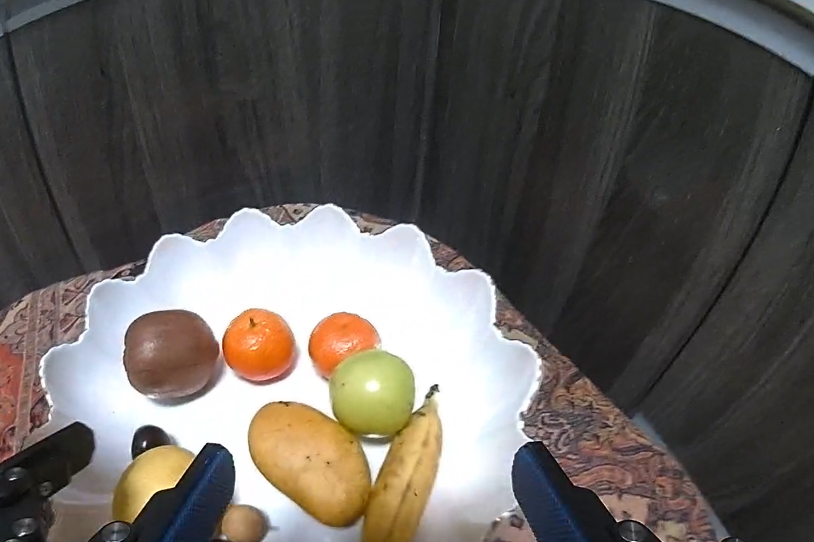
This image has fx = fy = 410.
Question: Would a robot be mistaken if it reported that the small tan fruit at 243,524 appears left of the green apple at 372,390 in the camera image?
Answer: No.

Question: For a grab at the centre of this view, which way should the robot correct to get the brown kiwi-like fruit at 170,352, left or right?
Answer: Left.

Question: If I flick the small tan fruit at 243,524 sideways toward whichever left-or-right border of the image is closest, does it go right or left?
Answer: Left.

